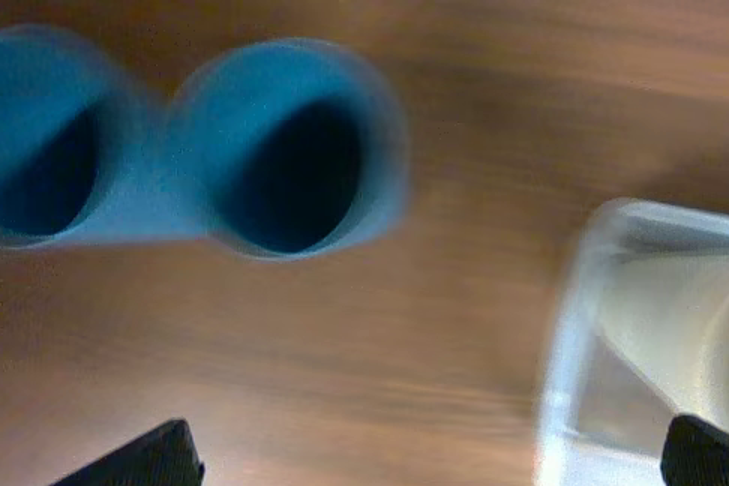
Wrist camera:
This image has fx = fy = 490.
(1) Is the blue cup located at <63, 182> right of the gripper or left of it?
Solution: Left
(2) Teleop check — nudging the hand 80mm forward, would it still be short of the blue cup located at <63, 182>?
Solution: Yep
